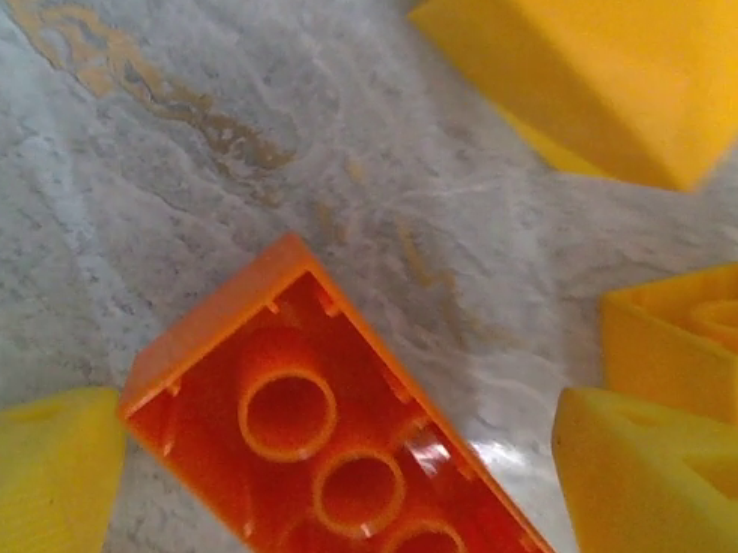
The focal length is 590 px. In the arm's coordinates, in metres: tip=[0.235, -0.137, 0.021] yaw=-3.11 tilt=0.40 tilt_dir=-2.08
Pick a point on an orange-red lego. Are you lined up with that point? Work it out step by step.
Orange-red lego: at (271, 400)
Going straight down, the gripper lands at: (338, 421)
Gap right in the image ~ -0.011 m
Gap up in the image ~ 0.005 m
Image right, in the arm's axes = (cos(yaw), sin(yaw)) = (cos(-3.11), sin(-3.11)) = (-1.000, -0.032)
Image up, in the arm's axes = (-sin(yaw), cos(yaw)) = (0.032, -1.000)
Move = gap right * image right + gap up * image up = -0.011 * (-1.000, -0.032) + 0.005 * (0.032, -1.000) = (0.011, -0.005) m
Goal = tip + move = (0.235, -0.137) + (0.011, -0.005) = (0.246, -0.142) m
Length of the move = sqrt(0.011**2 + (-0.005)**2) = 0.012 m
Lined up (within 0.02 m)? 0.012 < 0.02, so yes
